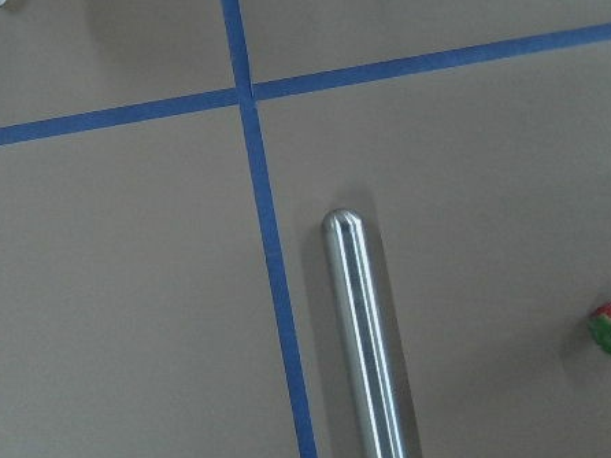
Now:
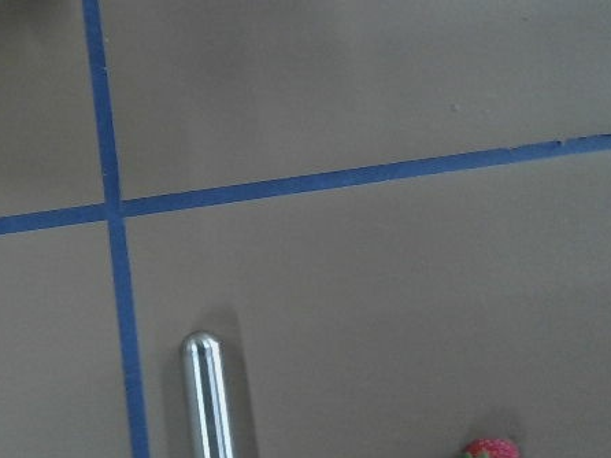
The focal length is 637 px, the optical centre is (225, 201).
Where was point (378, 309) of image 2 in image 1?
[511, 182]
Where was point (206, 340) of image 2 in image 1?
[349, 217]
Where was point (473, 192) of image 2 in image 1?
[604, 63]
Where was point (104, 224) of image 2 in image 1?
[237, 108]
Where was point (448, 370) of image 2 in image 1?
[578, 239]
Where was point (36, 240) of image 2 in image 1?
[170, 126]
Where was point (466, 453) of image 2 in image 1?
[601, 314]
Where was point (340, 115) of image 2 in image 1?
out of view
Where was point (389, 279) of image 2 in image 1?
[521, 152]
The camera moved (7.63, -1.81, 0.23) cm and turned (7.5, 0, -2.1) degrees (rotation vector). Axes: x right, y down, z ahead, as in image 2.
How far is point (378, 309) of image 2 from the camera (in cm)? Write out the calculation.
In image 1: (511, 182)
Lens distortion: small
With the camera's turn undone = (511, 182) rotated by (-7.5, 0, 2.1) degrees = (512, 276)
Disparity in x = 512 - 378 = 134 px
Pixels from centre = 512 - 225 = 287 px
Depth = (focal length × move right - pixels from centre × move ahead) / disparity = (637 × 7.63 - 287 × 0.23) / 134 = (4860.31 - 66.01) / 134 = 4794.3 / 134 = 35.8 cm
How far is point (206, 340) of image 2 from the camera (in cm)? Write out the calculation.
In image 1: (349, 217)
Lens distortion: small
With the camera's turn undone = (349, 217) rotated by (-7.5, 0, 2.1) degrees = (348, 306)
Disparity in x = 348 - 206 = 142 px
Pixels from centre = 348 - 225 = 123 px
Depth = (focal length × move right - pixels from centre × move ahead) / disparity = (637 × 7.63 - 123 × 0.23) / 142 = (4860.31 - 28.29) / 142 = 4832.02 / 142 = 34.0 cm
